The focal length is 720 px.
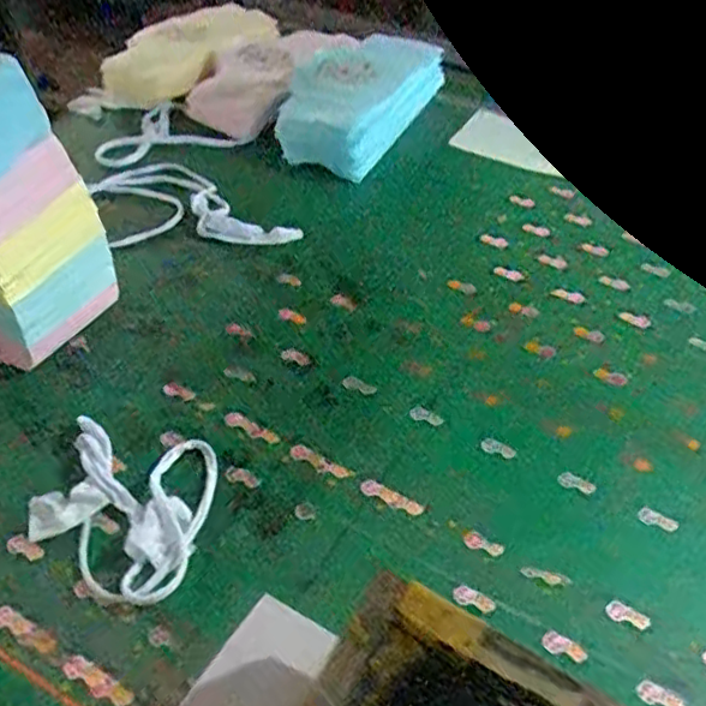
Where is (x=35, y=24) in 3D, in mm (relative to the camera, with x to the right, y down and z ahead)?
(-594, -614, 1352)

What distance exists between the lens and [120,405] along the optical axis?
0.729m

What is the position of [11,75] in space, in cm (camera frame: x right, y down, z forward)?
(-27.8, -22.6, 58.9)

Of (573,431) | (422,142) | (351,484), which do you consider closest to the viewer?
(351,484)

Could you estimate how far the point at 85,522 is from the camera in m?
0.622

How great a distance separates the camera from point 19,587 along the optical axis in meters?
0.601

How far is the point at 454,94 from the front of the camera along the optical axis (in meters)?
1.212

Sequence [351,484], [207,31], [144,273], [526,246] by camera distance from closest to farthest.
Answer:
[351,484] < [144,273] < [526,246] < [207,31]

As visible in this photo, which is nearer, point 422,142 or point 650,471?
point 650,471

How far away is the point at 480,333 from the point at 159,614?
449 mm

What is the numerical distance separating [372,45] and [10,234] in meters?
0.699

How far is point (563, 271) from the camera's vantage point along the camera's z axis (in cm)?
90.6

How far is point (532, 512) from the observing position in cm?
66.0

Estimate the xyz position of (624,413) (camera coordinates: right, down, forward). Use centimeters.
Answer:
(28.0, 6.2, 74.6)

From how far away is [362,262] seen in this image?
0.907 meters

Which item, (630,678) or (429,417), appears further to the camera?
(429,417)

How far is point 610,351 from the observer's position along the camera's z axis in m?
0.809

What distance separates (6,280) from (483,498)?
484 millimetres

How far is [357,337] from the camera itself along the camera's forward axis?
81.8 centimetres

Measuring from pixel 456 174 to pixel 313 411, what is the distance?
0.504m

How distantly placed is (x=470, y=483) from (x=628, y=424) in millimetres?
187

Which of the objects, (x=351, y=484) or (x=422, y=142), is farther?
(x=422, y=142)
